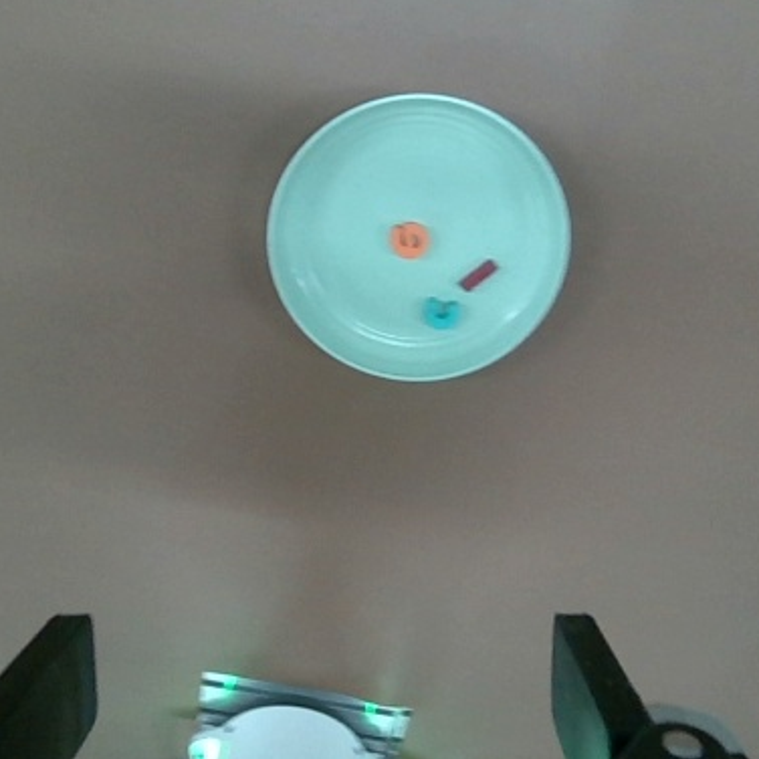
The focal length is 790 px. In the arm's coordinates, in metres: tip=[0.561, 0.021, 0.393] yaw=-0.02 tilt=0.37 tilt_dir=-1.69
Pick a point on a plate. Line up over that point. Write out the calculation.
Plate: pixel (416, 225)
Where the gripper would land: (381, 167)
Error right in the image ≈ 0.024 m
Error up in the image ≈ -0.040 m
Image right, in the arm's axes = (cos(yaw), sin(yaw)) = (cos(-0.02), sin(-0.02)) = (1.000, -0.020)
Image up, in the arm's axes = (-sin(yaw), cos(yaw)) = (0.020, 1.000)
Move = error right × image right + error up × image up = 0.024 × (1.000, -0.020) + (-0.040) × (0.020, 1.000) = (0.023, -0.040) m
Goal = tip + move = (0.561, 0.021) + (0.023, -0.040) = (0.584, -0.019) m
Distance to move = √(0.023² + (-0.040)²) = 0.046 m
Already lined up (within 0.02 m)? 0.046 ≥ 0.02, so no
